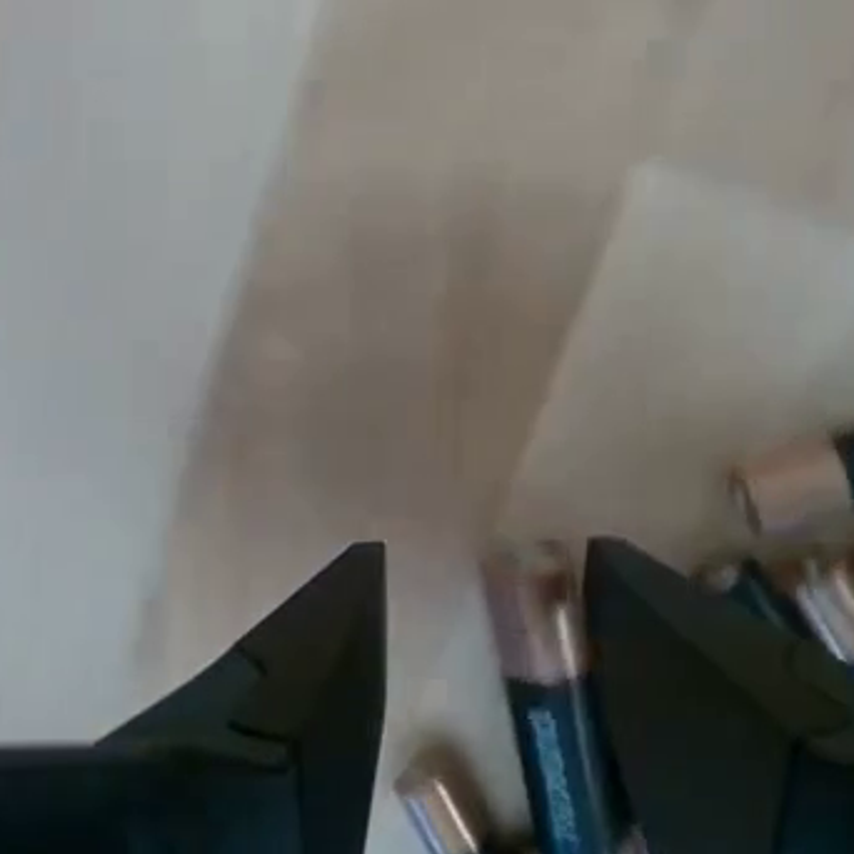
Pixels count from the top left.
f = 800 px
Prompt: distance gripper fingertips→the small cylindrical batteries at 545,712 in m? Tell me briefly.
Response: From the end effector fingertips to the small cylindrical batteries at 545,712 it is 0.023 m.

